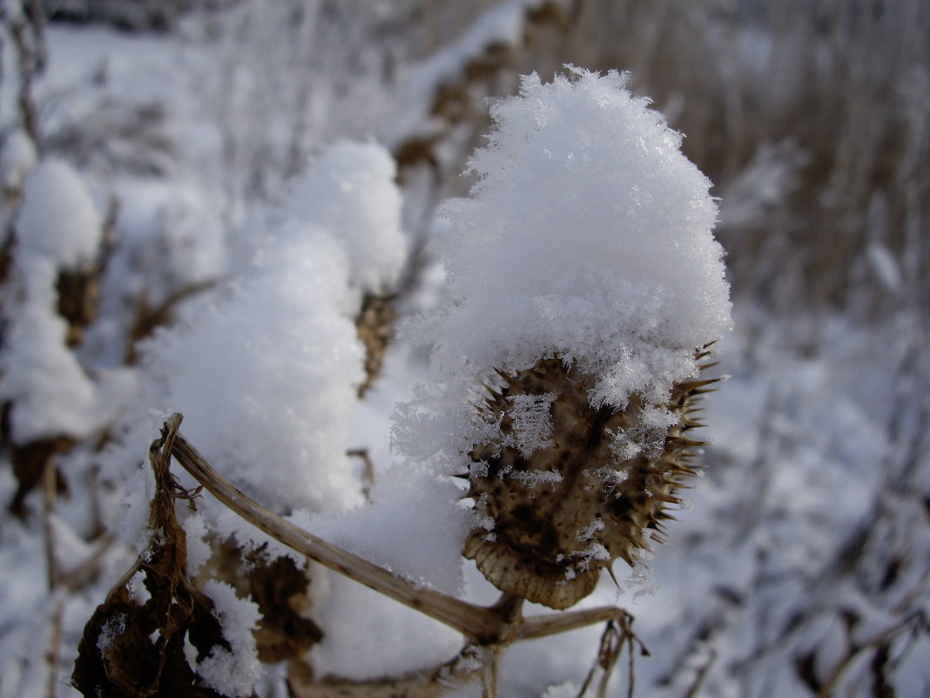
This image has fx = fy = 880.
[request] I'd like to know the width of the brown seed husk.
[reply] 2.7 cm.
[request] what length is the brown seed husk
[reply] 4.0 cm.
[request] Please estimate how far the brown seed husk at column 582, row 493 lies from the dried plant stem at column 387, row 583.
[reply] 3.0 cm.
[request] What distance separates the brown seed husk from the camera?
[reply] 11.5 cm.
